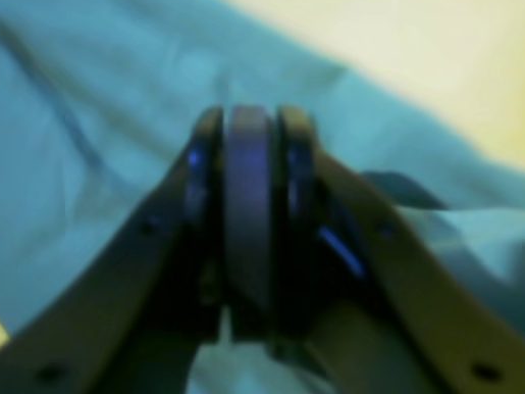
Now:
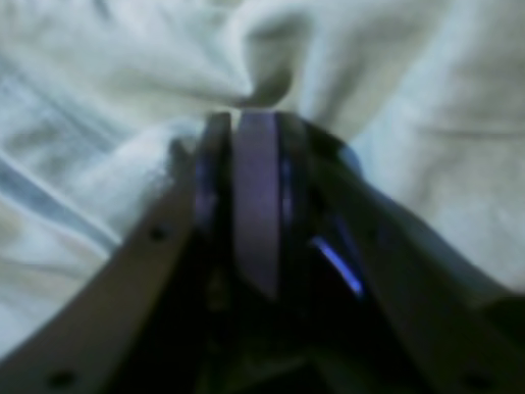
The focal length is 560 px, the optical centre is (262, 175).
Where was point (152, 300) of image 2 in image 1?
on the gripper
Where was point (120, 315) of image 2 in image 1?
on the gripper
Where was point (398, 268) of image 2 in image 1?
on the gripper
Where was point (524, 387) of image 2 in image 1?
on the gripper
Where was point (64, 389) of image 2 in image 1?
on the gripper
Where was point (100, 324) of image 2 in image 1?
on the gripper
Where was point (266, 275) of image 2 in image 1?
moved
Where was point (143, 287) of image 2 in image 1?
on the gripper
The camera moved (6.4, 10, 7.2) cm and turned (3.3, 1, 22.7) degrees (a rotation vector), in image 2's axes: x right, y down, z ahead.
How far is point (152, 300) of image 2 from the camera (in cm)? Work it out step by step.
In image 1: it moves with the camera, so can't triangulate
Depth by eye: about 7.0 cm
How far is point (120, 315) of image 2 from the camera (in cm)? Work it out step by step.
In image 1: it moves with the camera, so can't triangulate
Depth by eye: about 6.8 cm
